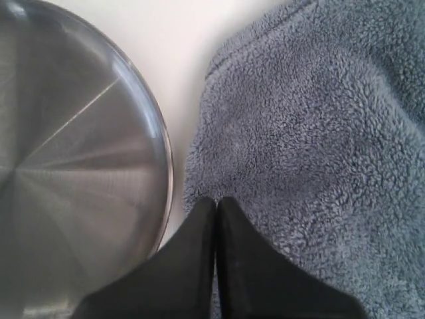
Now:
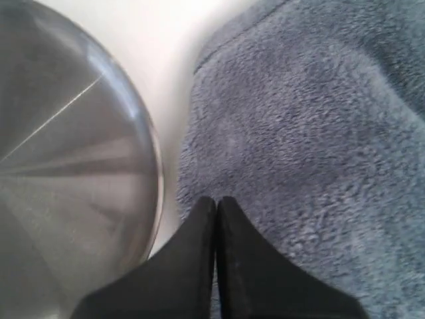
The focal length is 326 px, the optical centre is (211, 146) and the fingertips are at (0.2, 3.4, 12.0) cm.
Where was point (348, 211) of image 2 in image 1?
[335, 219]
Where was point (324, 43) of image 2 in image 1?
[332, 52]
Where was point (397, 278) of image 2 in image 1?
[379, 284]
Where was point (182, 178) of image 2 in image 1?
[189, 179]
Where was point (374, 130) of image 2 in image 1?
[370, 141]
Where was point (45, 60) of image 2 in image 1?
[71, 63]
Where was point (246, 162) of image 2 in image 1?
[249, 166]
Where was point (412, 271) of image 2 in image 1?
[395, 278]
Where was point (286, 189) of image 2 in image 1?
[282, 194]
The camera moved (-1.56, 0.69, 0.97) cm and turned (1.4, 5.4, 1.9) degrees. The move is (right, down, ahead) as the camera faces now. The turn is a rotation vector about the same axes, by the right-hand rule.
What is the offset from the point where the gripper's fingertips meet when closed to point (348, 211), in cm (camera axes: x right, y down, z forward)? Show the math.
Same point in image 1: (335, 219)
Lens distortion: small
Without the rotation = (335, 219) rotated by (-1.4, -5.4, -1.9) degrees = (304, 221)
Parallax in x = 304 - 348 = -44 px
Pixels from centre = 304 - 211 = 93 px
Depth = (focal length * move right - pixels from centre * move ahead) / parallax = (326 * (-1.56) - 93 * 0.97) / (-44) = (-508.56 - 90.21) / (-44) = -598.77 / (-44) = 13.6 cm
Right of the camera = (x - centre x) * depth / focal length = (348 - 211) * 13.6 / 326 = 5.7 cm
Down from the camera = (y - centre y) * depth / focal length = (211 - 146) * 13.6 / 326 = 2.7 cm
Offset = (right, down, depth) - fingertips = (5.7, 2.7, 13.6) - (0.2, 3.4, 12.0) = (5.5, -0.7, 1.6) cm
Between the fingers? no
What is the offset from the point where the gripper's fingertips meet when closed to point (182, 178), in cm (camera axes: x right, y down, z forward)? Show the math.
Same point in image 1: (189, 179)
Lens distortion: small
Without the rotation = (189, 179) rotated by (-1.4, -5.4, -1.9) degrees = (159, 189)
Parallax in x = 159 - 182 = -23 px
Pixels from centre = 159 - 211 = -52 px
Depth = (focal length * move right - pixels from centre * move ahead) / parallax = (326 * (-1.56) - (-52) * 0.97) / (-23) = (-508.56 - (-50.44)) / (-23) = -458.12 / (-23) = 19.9 cm
Right of the camera = (x - centre x) * depth / focal length = (182 - 211) * 19.9 / 326 = -1.8 cm
Down from the camera = (y - centre y) * depth / focal length = (178 - 146) * 19.9 / 326 = 2.0 cm
Offset = (right, down, depth) - fingertips = (-1.8, 2.0, 19.9) - (0.2, 3.4, 12.0) = (-2.0, -1.4, 7.9) cm
Between the fingers? no
